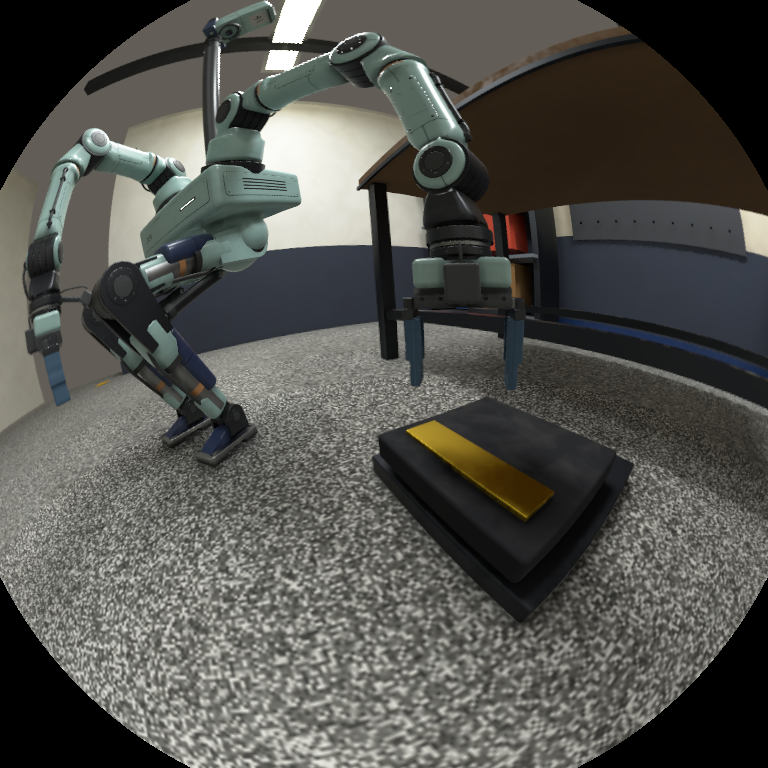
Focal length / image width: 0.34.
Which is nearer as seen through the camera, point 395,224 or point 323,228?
point 323,228

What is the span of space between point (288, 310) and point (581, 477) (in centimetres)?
265.4

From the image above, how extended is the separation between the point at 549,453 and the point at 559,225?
2.671 m

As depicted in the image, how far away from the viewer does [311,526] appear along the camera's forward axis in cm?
30.4

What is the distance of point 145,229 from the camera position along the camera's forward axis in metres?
0.375

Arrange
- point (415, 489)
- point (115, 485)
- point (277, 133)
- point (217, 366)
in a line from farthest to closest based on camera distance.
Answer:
point (277, 133) > point (217, 366) > point (115, 485) > point (415, 489)

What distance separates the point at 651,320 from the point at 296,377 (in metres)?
2.581

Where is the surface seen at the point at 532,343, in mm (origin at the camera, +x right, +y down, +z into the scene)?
(863, -235, 1325)

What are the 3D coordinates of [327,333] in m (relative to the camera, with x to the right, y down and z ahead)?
(-0.508, -0.454, 2.261)

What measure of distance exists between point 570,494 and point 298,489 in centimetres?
37.6

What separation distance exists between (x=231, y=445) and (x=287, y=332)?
7.302 ft

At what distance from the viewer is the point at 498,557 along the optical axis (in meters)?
0.170

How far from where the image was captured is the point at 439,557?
24.7 cm

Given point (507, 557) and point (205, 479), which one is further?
point (205, 479)

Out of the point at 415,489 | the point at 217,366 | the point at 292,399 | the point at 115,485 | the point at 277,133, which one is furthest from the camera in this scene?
the point at 277,133

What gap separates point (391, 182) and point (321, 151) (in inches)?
87.07

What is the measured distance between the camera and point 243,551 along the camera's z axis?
0.825ft

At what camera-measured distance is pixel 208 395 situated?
0.429 meters

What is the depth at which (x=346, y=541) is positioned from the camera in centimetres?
28.0

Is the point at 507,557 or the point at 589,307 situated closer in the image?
the point at 507,557

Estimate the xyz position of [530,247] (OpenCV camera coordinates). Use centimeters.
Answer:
(137.4, -128.0, 192.5)

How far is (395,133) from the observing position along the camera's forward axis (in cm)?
227.4

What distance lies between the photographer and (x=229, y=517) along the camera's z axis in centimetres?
30.6
